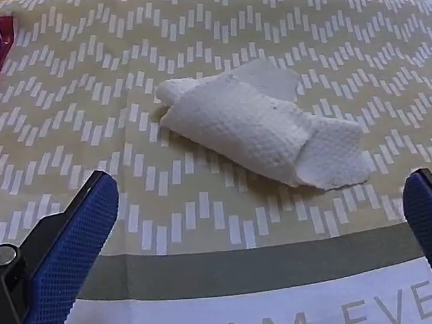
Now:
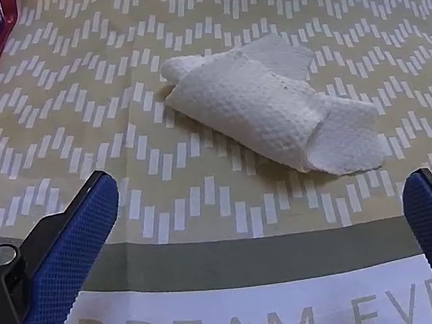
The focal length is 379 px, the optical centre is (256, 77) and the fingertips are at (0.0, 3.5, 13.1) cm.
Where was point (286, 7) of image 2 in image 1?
[273, 31]
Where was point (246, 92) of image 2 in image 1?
[238, 112]
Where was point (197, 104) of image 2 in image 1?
[191, 123]
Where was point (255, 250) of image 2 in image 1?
[249, 260]
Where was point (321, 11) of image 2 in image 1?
[307, 36]
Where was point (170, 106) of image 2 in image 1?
[165, 126]
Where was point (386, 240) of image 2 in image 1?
[373, 249]
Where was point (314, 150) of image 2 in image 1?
[303, 166]
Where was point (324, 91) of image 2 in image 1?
[310, 112]
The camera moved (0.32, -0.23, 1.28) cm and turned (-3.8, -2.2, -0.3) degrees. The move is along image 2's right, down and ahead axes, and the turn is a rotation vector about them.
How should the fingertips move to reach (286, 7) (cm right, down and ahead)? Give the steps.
In image 1: (273, 31)
Lens distortion: small
With the camera's turn undone = (273, 31) rotated by (3.8, 2.2, 0.3) degrees = (288, 5)
Shift in x = 288 - 286 = 2 px, too small to triangulate
Depth ~ 30.4 cm
Right of the camera ~ 2.4 cm
Down from the camera ~ -5.8 cm
Offset = (right, down, depth) - fingertips = (2.4, -5.8, 30.4) - (0.0, 3.5, 13.1) = (2.4, -9.3, 17.3) cm
Between the fingers? no
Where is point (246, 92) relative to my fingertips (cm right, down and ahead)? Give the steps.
In image 1: (238, 112)
Lens distortion: small
With the camera's turn undone = (238, 112) rotated by (3.8, 2.2, 0.3) degrees = (252, 87)
Shift in x = 252 - 246 = 6 px, too small to triangulate
Depth ~ 19.9 cm
Right of the camera = (x - centre x) * depth / focal length = (246 - 256) * 19.9 / 379 = -0.5 cm
Down from the camera = (y - centre y) * depth / focal length = (92 - 77) * 19.9 / 379 = 0.8 cm
Offset = (right, down, depth) - fingertips = (-0.5, 0.8, 19.9) - (0.0, 3.5, 13.1) = (-0.5, -2.7, 6.8) cm
Between the fingers? no
